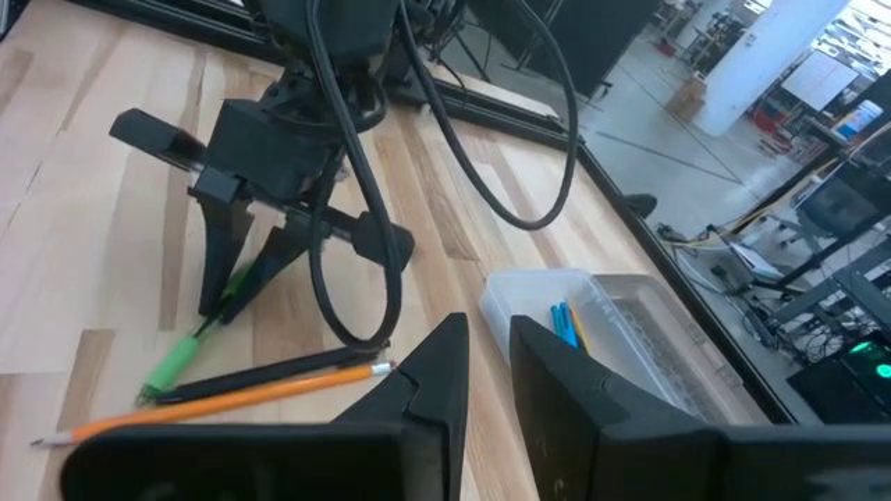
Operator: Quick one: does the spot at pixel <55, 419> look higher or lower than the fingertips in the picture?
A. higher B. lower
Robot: B. lower
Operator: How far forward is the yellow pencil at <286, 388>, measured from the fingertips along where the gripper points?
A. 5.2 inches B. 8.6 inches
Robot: A. 5.2 inches
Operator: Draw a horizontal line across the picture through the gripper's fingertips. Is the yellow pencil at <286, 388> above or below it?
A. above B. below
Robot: B. below
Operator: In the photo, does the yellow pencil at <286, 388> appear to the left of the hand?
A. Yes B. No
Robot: A. Yes
